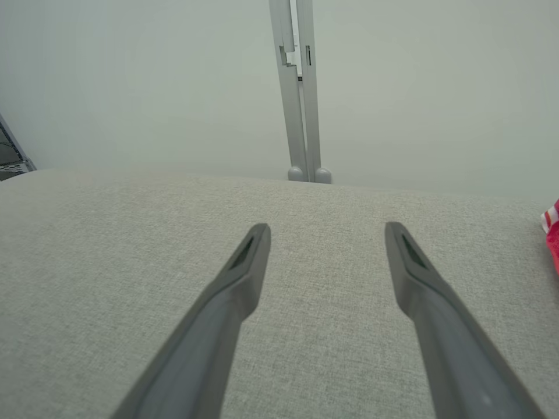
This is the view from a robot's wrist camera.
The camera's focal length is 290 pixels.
Input: What's the distance to the spot at x=93, y=41 from the camera position (meters)? Reply in plain English.
Output: The camera's distance to the spot at x=93, y=41 comes out to 0.724 m.
Input: Estimate the camera's range to the spot at x=87, y=157. Answer in meters. Reply in plain English.
Output: From the lens, the spot at x=87, y=157 is about 0.984 m away.
Input: Say how far the spot at x=93, y=41 is from the spot at x=402, y=346. Answer in meters. Reply in plain English.
Output: The 3D distance between the spot at x=93, y=41 and the spot at x=402, y=346 comes to 0.903 m.
Input: How far is the spot at x=68, y=362 from where the picture was taken (meters)? Reply in plain English.
Output: The spot at x=68, y=362 lies at roughly 0.209 m from the camera.
